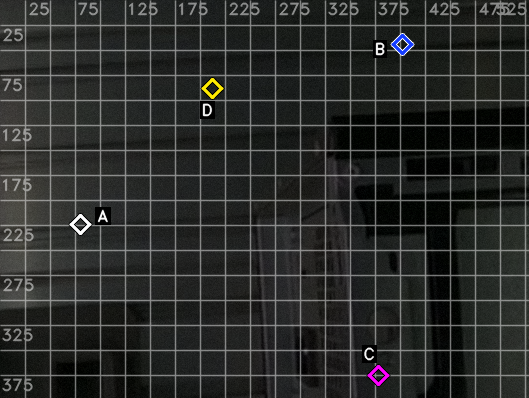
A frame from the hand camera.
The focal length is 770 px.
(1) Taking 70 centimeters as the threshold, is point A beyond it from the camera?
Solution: no
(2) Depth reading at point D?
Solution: 38.6 centimeters
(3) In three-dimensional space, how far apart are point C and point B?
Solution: 23.7 centimeters
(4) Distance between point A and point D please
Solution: 9.4 centimeters
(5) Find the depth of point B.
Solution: 40.2 centimeters
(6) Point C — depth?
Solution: 20.4 centimeters
